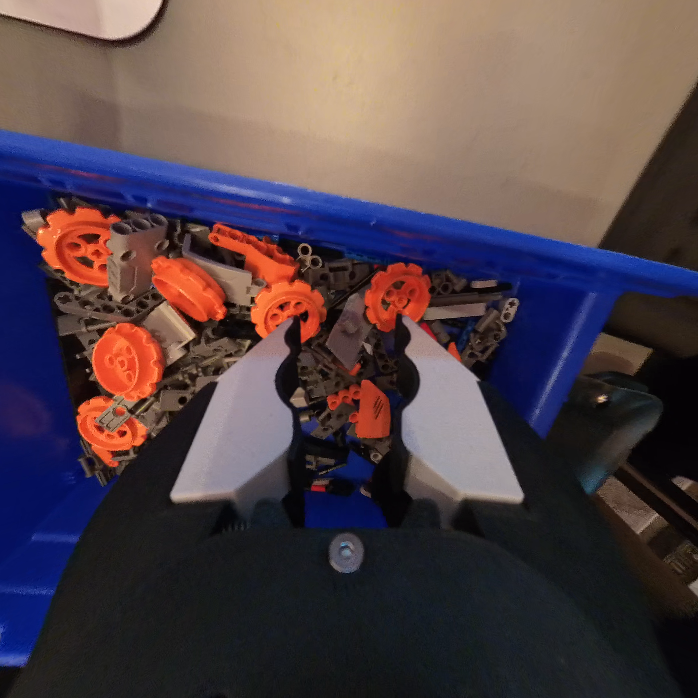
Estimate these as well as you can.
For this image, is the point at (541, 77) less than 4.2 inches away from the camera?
No.

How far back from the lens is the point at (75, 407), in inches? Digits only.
7.1

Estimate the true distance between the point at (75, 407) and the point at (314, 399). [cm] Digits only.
14.6

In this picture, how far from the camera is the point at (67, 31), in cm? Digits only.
12.8

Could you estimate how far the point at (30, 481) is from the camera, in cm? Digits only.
16.5

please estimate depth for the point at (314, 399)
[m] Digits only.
0.199

